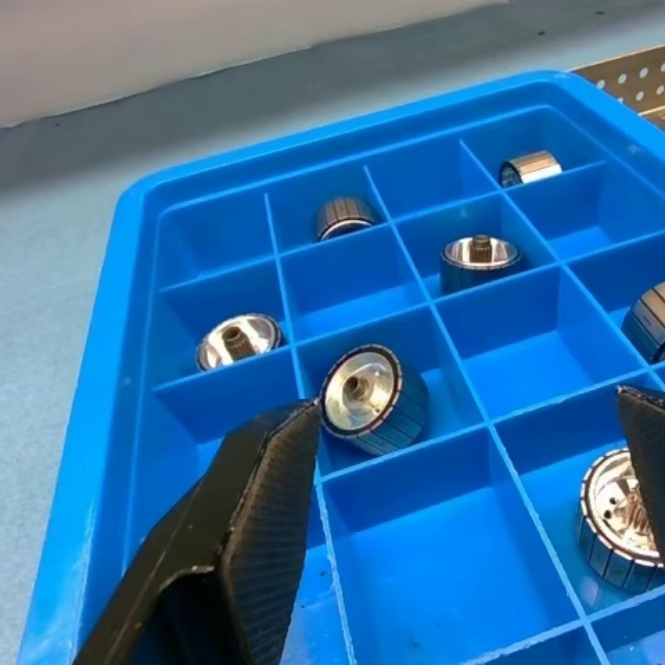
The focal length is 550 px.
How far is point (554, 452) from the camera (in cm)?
18.7
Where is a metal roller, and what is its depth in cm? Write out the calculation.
Location: (374, 398)
Endpoints: (329, 375), (424, 424)
Span in the image = sqrt((424 - 329)**2 + (424 - 375)**2) = 107 px
True span ~ 3.9 cm
Depth = focal length * true span / span in the image = 550 * 3.9 / 107 = 20.0 cm
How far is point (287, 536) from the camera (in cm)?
8.2
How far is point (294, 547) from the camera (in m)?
0.086
